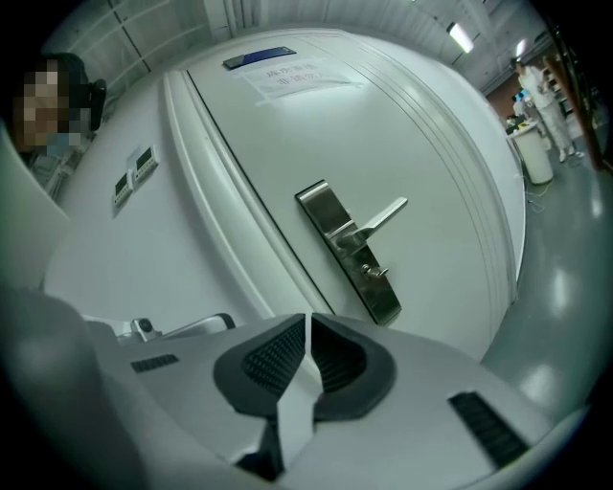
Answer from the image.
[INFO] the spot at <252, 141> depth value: 10.8 in
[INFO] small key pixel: <376, 272>
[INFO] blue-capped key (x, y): No blue-capped key in this image
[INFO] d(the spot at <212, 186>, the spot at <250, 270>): 7.2 in
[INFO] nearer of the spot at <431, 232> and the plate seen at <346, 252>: The plate seen at <346, 252>
